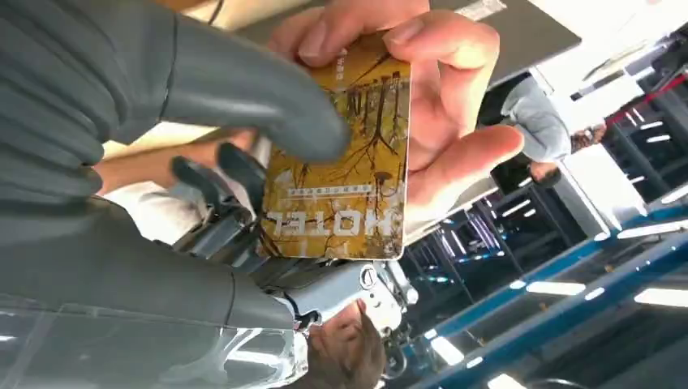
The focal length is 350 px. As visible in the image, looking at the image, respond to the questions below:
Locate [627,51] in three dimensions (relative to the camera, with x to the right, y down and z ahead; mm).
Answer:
(422, -218, 518)

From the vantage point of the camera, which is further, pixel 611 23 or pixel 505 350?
pixel 505 350

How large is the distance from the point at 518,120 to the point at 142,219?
2.201 m

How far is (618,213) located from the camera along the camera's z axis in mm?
4664

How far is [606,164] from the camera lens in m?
4.767

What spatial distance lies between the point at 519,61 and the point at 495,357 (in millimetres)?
3417

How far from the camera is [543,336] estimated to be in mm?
3184

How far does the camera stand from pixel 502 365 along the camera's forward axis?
10.290 ft

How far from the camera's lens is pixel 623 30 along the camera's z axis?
0.459 m

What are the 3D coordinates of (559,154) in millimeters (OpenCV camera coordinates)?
(1274, -254, 2065)

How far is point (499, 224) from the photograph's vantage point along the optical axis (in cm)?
540.6

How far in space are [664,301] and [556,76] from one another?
3.472 metres

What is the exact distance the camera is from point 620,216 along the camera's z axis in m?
4.660

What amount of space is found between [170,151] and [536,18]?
0.568m

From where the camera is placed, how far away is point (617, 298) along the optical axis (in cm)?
324.6

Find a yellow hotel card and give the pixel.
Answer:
[338, 167]
